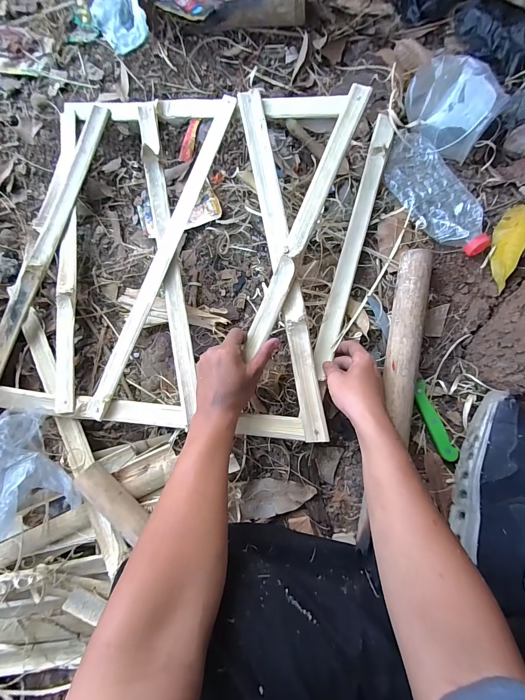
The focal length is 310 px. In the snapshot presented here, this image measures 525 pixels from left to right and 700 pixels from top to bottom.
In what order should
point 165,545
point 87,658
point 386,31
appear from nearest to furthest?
point 87,658 < point 165,545 < point 386,31

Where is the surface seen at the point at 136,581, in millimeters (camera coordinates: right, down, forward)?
(-100, 184, 249)

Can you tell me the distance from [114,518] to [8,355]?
0.284 metres

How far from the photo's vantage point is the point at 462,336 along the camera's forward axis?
0.453 m

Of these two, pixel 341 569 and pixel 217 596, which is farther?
pixel 341 569

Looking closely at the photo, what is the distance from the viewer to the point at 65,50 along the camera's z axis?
1.953 feet

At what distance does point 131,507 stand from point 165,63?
0.754 meters

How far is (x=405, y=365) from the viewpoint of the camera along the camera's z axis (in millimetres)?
419

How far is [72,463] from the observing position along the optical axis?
43.3cm

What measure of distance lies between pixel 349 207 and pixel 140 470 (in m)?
0.503

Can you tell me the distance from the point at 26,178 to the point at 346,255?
568 mm

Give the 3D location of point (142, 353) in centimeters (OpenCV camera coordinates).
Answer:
(-19.1, 0.6, 50.3)

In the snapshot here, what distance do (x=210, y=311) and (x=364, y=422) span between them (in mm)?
276

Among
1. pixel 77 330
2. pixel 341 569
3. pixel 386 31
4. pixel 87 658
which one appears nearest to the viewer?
pixel 87 658

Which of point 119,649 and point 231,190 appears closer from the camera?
point 119,649

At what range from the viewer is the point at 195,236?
1.721ft

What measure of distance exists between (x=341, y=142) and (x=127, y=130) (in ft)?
1.262

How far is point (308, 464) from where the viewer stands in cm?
45.7

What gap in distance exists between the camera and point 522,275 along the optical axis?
17.18 inches

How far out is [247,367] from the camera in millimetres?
401

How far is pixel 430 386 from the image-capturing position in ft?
1.509

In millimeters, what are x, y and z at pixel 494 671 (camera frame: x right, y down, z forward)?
(170, 235, 230)

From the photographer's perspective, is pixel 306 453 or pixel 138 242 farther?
pixel 138 242
